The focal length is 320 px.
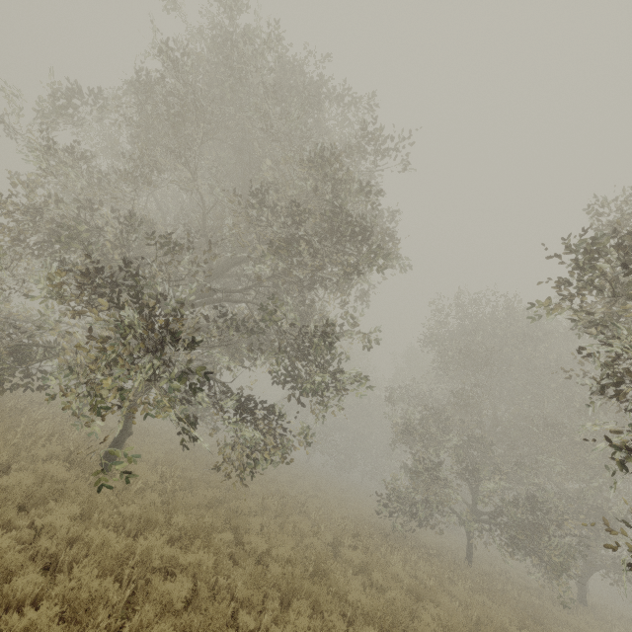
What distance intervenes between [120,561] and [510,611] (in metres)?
11.9

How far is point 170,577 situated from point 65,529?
6.49ft

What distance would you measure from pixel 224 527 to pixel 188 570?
8.71ft

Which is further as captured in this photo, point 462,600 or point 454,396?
point 454,396

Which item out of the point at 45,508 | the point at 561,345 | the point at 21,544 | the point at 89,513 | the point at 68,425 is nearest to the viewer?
the point at 21,544

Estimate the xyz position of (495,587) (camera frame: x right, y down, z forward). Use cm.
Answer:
(746, 1129, 1316)

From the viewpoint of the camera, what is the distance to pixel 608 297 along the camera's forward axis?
4.21 meters

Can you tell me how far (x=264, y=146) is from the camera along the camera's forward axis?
11.1 meters

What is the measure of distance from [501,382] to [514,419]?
89.1 inches

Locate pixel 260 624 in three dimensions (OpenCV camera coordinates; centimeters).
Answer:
(-93, 513, 525)

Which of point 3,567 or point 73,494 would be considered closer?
point 3,567

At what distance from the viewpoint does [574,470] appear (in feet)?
47.3

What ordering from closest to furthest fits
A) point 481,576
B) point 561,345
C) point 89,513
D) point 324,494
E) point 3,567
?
1. point 3,567
2. point 89,513
3. point 481,576
4. point 561,345
5. point 324,494

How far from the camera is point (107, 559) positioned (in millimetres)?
4805

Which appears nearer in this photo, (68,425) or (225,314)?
(225,314)

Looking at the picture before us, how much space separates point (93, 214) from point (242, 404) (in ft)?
24.7

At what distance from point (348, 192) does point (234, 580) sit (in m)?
9.36

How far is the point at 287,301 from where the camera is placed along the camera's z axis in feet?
35.5

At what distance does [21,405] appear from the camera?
37.9 feet

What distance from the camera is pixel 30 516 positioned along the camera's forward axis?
5.69m

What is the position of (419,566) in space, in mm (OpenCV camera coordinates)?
(3924, 9519, 12016)

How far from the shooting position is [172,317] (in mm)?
6035
